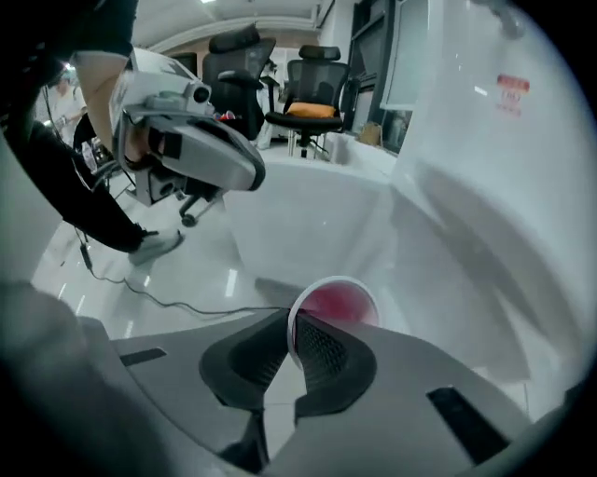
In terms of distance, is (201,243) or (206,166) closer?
(206,166)

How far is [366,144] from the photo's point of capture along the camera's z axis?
32.89 inches

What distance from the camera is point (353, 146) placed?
917 mm

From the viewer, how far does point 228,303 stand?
0.406 metres

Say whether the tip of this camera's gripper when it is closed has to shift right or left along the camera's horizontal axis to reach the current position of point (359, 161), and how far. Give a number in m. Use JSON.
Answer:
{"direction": "right", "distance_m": 0.427}

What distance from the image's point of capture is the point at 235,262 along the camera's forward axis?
0.518m

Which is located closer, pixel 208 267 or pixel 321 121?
pixel 208 267

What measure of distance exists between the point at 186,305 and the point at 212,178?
496mm

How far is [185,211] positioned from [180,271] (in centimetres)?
32.4

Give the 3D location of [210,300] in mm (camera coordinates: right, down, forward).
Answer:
(-289, 202, 402)

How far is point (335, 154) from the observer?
1227mm

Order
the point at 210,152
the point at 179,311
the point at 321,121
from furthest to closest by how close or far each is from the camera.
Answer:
the point at 321,121 → the point at 179,311 → the point at 210,152

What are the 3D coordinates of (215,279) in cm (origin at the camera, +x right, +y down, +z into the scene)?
(-29.9, 14.3, 45.8)

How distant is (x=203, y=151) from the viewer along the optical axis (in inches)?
3.20

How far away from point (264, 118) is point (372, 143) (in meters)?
0.799

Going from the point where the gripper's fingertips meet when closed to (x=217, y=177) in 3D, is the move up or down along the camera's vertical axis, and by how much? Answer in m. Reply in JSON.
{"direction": "up", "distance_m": 0.101}

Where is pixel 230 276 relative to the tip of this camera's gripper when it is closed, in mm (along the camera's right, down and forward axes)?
(-235, 80, 368)

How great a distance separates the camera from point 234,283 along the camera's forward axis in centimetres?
45.6

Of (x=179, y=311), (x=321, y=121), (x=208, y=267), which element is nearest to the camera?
(x=179, y=311)

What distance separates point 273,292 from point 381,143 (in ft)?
4.213

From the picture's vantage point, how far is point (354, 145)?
2.939ft

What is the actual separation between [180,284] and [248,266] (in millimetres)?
281

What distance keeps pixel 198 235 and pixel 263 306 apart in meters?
0.467

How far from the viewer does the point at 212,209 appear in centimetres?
73.4

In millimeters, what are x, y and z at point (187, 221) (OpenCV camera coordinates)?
(-560, -95, 610)

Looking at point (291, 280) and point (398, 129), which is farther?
point (398, 129)

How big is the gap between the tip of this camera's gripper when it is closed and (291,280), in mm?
363
